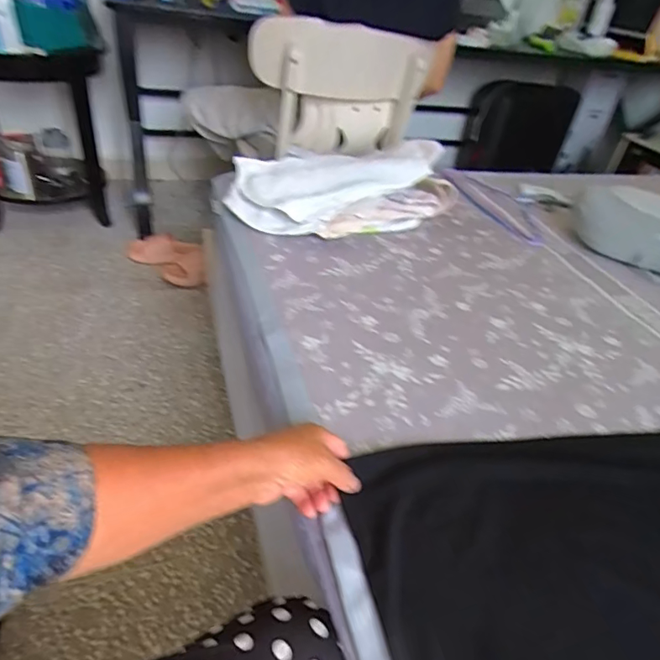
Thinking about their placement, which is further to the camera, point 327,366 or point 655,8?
point 655,8

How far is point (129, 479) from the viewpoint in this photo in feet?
1.187

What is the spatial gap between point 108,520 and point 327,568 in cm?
21.0

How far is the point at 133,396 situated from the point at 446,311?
2.736 ft

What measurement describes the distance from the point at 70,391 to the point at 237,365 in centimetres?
72.2

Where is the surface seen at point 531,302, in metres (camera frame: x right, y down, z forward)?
(0.337, -0.046, 0.818)

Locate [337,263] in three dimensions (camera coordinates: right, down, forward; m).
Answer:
(0.012, -0.116, 0.849)

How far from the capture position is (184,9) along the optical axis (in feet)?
4.658

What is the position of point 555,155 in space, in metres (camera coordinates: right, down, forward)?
(1.106, -0.855, 2.398)

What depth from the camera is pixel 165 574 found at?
0.880m

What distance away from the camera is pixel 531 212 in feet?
3.731

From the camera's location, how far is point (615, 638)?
0.403 metres

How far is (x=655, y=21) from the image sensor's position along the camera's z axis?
5.866 ft

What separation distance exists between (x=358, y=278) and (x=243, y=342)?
0.757 feet

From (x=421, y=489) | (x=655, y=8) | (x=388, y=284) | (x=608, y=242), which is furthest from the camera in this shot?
(x=655, y=8)

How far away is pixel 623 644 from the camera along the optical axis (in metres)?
0.400

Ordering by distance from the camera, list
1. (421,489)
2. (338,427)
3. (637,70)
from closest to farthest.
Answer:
(421,489) → (338,427) → (637,70)

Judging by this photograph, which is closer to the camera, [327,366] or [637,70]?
[327,366]

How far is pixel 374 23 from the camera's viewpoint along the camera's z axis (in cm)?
104.1

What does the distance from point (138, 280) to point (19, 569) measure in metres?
1.426

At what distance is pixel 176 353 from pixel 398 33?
974mm

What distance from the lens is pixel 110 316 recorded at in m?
1.430

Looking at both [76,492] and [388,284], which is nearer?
[76,492]
